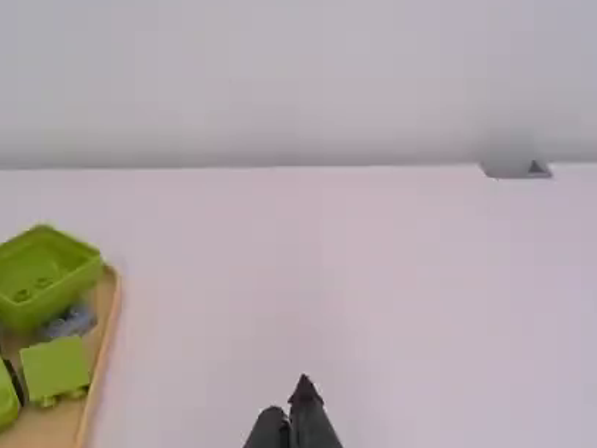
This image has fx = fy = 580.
[INFO] fingertips to the green box-like block seen at [35, 273] along approach axis: 253 millimetres
[INFO] the green box-like block seen at [35, 273] horizontal offset from tool tip: Left by 167 millimetres
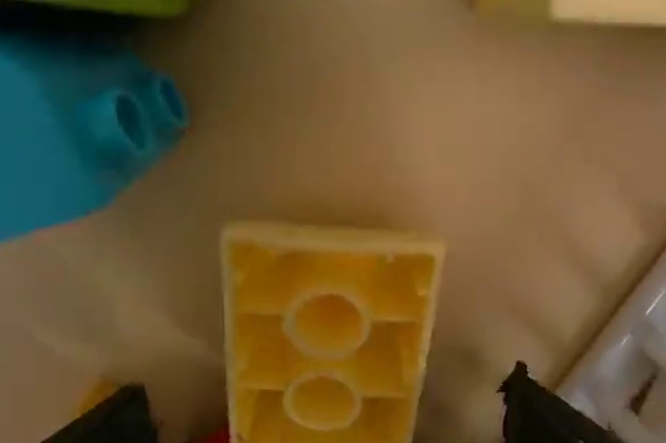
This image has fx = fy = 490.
[INFO] the blue block seen at [34, 128] horizontal offset from tool tip: Left by 34 millimetres
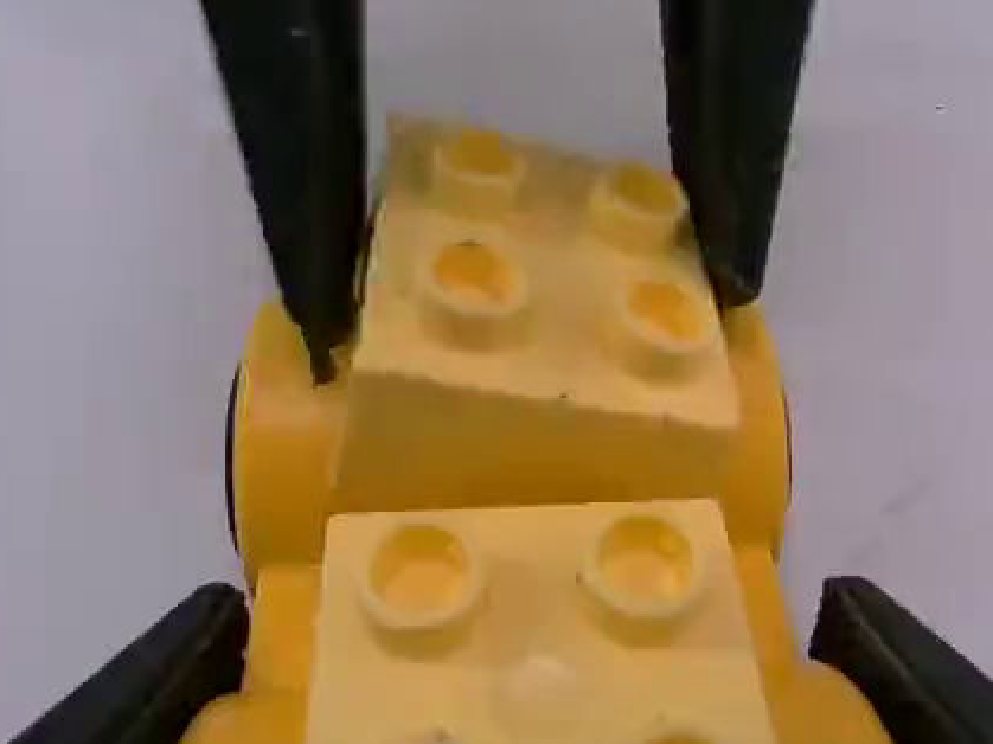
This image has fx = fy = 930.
[INFO] the yellow block seen at [534, 681] horizontal offset from tool tip: Left by 1 millimetre
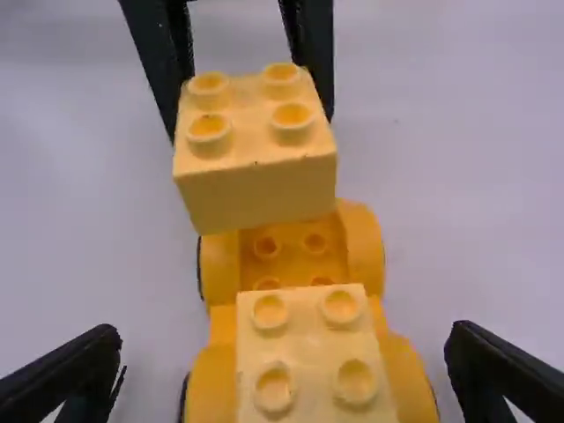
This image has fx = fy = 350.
[INFO] the yellow block seen at [256, 160] horizontal offset from tool tip: Left by 6 millimetres
